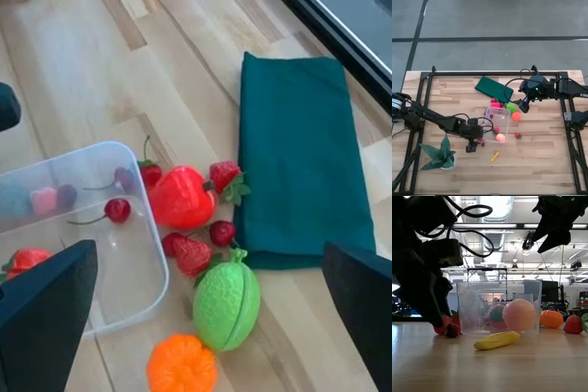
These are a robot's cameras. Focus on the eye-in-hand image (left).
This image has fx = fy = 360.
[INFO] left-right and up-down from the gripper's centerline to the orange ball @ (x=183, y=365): left 1.4 centimeters and down 14.8 centimeters
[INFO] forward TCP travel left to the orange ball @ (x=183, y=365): 9.9 centimeters
